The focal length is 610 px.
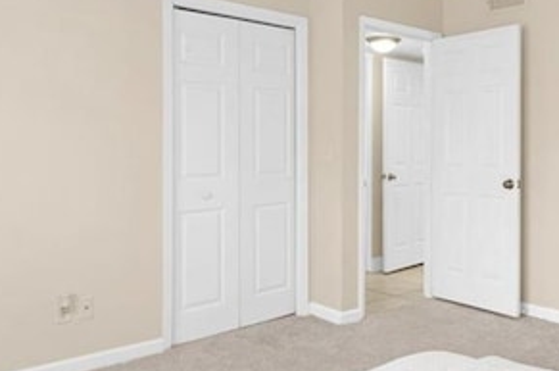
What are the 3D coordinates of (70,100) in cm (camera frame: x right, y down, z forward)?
(-108, -46, 345)

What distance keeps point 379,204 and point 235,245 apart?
218 centimetres

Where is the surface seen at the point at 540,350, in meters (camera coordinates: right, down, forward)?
(1.55, 0.98, 3.45)

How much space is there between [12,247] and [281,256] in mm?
1732

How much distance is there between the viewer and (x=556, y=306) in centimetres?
396

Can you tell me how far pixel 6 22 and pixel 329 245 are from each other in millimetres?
2339

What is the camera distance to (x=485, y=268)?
4.31 m

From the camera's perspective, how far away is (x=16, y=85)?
329 centimetres

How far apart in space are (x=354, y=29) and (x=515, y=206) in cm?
168

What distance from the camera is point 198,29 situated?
3.94 m

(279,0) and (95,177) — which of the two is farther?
(279,0)

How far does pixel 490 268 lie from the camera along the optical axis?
4.26 m

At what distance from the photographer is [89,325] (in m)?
3.59

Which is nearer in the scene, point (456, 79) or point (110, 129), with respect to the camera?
point (110, 129)

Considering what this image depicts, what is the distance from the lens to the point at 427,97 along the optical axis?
15.5 ft

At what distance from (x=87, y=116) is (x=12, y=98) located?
1.21 ft

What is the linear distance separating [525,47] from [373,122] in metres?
2.02

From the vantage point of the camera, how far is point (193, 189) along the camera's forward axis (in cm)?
400

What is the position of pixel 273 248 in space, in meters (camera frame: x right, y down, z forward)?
(-0.01, 0.44, 4.38)

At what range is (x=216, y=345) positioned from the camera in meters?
3.90

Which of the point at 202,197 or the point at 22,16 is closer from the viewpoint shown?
the point at 22,16
